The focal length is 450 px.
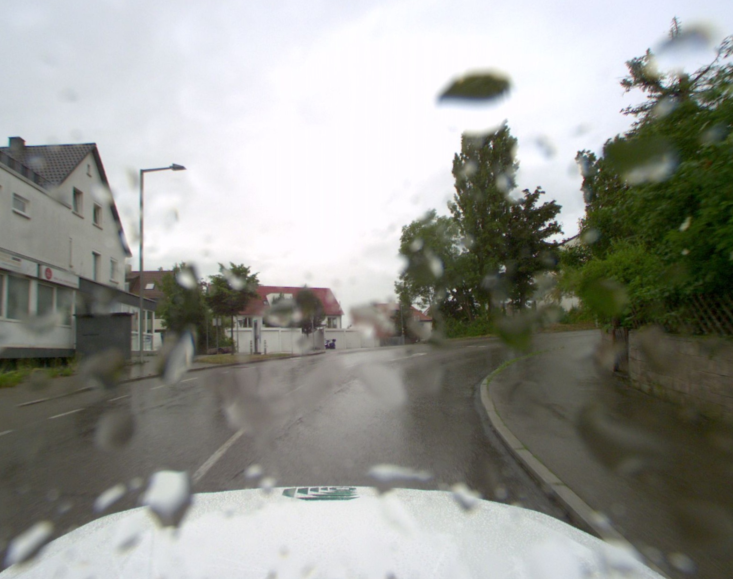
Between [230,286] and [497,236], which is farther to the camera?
[497,236]

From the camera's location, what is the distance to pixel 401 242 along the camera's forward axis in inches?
1832

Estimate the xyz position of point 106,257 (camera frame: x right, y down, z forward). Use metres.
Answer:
(-14.66, -1.77, 23.96)

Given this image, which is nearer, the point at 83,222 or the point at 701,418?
the point at 701,418

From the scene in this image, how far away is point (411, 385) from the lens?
10653mm

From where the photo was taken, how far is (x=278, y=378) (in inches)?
503

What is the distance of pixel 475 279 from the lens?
134 feet

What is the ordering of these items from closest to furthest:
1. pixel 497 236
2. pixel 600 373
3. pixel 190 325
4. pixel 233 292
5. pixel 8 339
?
pixel 600 373 < pixel 8 339 < pixel 233 292 < pixel 190 325 < pixel 497 236

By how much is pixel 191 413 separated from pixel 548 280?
12.4 metres

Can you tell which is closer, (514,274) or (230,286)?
(230,286)

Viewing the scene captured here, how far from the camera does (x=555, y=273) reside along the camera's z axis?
15772 mm

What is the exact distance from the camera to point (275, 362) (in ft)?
61.7

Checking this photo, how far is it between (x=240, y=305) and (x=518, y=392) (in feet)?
51.0

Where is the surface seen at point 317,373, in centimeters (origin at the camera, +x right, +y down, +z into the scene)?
(-157, 254, 1369)

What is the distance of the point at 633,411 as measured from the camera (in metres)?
6.89

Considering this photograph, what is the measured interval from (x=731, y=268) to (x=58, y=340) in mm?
19381

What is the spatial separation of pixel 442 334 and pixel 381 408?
40528 millimetres

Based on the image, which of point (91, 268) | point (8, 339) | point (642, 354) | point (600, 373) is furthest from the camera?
point (91, 268)

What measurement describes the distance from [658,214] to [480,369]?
806 centimetres

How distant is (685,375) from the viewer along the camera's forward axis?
7072mm

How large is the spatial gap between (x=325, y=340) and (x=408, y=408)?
4906 cm

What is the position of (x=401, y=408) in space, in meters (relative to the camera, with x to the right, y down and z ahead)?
(0.55, 1.99, 7.67)

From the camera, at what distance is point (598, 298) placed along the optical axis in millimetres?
11910
